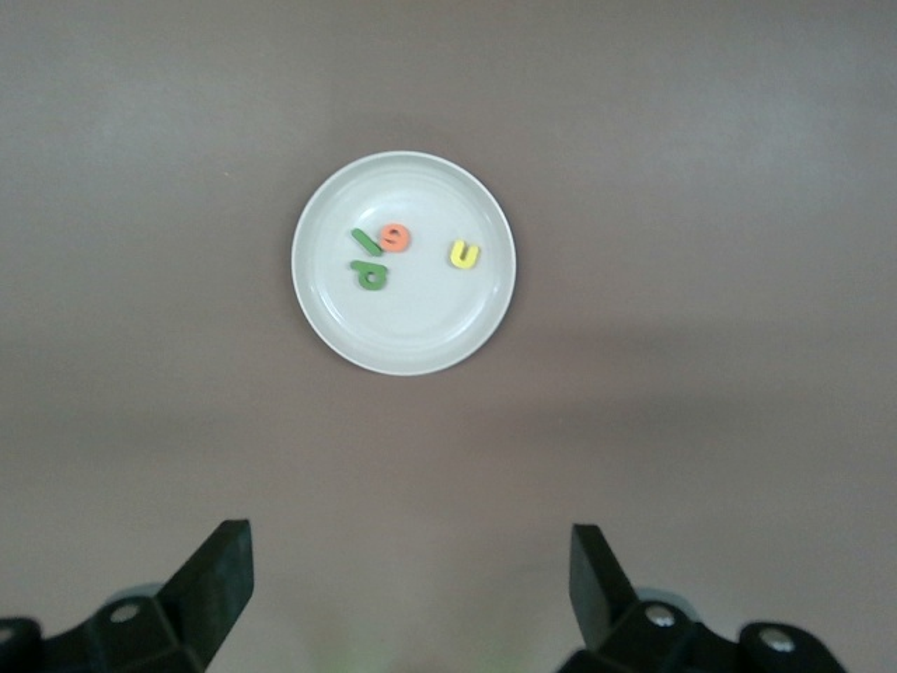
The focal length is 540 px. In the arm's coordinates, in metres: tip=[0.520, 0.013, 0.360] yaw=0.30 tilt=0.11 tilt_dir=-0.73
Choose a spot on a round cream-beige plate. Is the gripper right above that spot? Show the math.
Round cream-beige plate: at (419, 316)
Spot straight below the gripper: (415, 322)
Offset right in the picture ≈ 0.004 m
Offset up in the picture ≈ 0.007 m
Picture right, in the arm's axes = (cos(yaw), sin(yaw)) = (cos(0.30), sin(0.30)) = (0.955, 0.296)
Picture up, in the arm's axes = (-sin(yaw), cos(yaw)) = (-0.296, 0.955)
Move = offset right × picture right + offset up × picture up = 0.004 × (0.955, 0.296) + 0.007 × (-0.296, 0.955) = (0.002, 0.008) m
Target = tip + move = (0.520, 0.013) + (0.002, 0.008) = (0.522, 0.021) m
Length of the move = √(0.002² + 0.008²) = 0.008 m
Lined up (within 0.02 m)? 0.008 < 0.02, so yes
